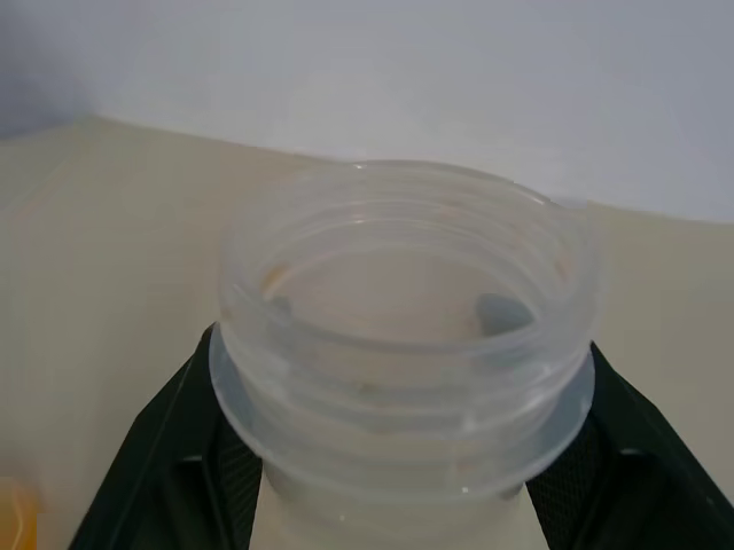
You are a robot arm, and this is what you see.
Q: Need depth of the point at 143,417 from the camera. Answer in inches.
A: 2.5
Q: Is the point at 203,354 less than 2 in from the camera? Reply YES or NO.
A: NO
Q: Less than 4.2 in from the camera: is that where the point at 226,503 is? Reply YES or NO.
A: YES
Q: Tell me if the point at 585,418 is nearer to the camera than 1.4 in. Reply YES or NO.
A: NO
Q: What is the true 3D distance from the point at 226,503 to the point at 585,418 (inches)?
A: 2.1
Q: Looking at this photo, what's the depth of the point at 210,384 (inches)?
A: 2.7
